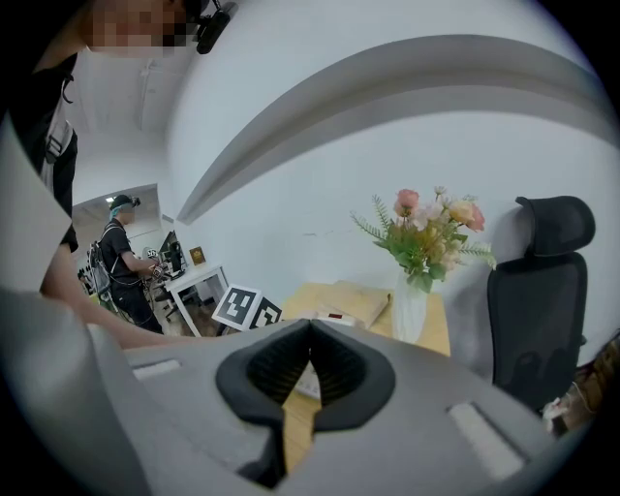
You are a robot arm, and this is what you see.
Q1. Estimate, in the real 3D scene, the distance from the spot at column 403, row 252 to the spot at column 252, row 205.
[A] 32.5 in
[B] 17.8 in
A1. A

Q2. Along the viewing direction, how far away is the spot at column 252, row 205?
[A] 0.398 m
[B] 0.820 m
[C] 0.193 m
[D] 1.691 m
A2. B

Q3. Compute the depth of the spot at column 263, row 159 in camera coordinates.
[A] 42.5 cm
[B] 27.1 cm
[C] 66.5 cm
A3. C

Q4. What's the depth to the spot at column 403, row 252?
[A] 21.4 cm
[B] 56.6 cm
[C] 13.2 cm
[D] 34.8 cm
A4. A

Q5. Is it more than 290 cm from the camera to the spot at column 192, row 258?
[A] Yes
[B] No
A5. B

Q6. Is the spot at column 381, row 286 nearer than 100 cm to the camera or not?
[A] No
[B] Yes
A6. B

